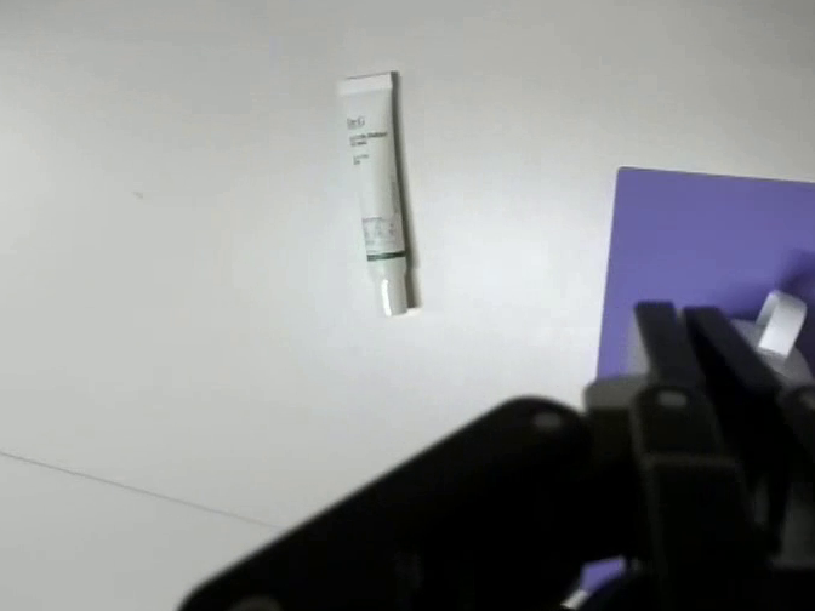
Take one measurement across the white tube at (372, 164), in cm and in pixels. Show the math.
True size ≈ 13.9 cm
Edges: (366, 77), (382, 309)
Size in pixels = sqrt((382 - 366)^2 + (309 - 77)^2) = 233 px
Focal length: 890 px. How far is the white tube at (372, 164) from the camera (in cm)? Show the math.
Depth = focal length * true size / size in pixels = 890 * 13.9 / 233 = 53.1 cm
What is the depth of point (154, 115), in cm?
57.1
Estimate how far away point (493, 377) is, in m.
0.541
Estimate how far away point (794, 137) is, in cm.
47.8
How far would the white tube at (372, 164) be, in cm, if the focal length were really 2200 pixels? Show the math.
Depth = focal length * true size / size in pixels = 2200 * 13.9 / 233 = 131.2 cm
